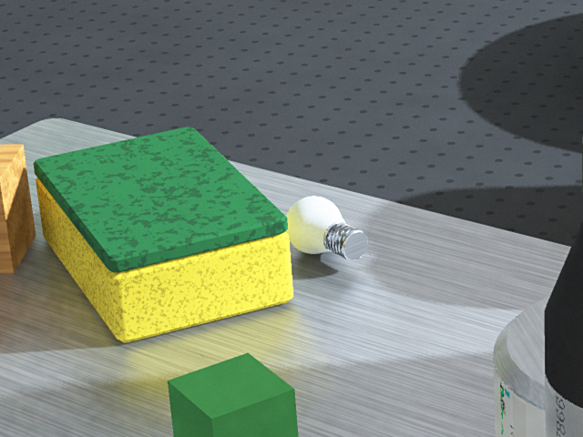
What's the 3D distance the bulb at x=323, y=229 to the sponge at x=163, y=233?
From the bulb at x=323, y=229 to the sponge at x=163, y=233 it is 2.7 inches.

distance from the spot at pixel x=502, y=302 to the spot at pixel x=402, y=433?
The actual distance between the spot at pixel x=502, y=302 and the spot at pixel x=402, y=433 is close to 3.6 inches.

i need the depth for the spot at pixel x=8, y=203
The camera is separated from the spot at pixel x=8, y=203 by 27.2 inches.

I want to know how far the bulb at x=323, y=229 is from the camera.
The z-distance from the camera to the bulb at x=323, y=229 is 26.7 inches.

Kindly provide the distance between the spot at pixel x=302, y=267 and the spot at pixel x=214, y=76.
As the crow flies, the spot at pixel x=302, y=267 to the spot at pixel x=214, y=76 is 8.7 inches.

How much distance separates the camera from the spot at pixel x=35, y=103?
In this image, the depth of the spot at pixel x=35, y=103 is roughly 34.2 inches.

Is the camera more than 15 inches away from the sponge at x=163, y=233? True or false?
true

